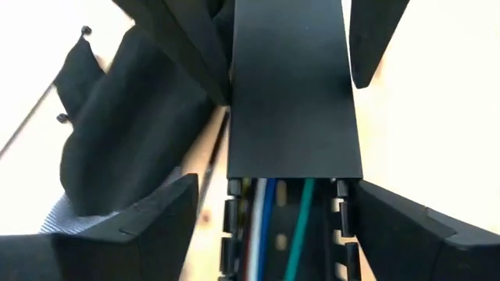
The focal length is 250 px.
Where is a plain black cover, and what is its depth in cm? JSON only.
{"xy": [294, 136], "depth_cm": 9.6}
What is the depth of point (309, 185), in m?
0.107
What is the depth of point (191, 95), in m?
0.155
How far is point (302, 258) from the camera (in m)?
0.105
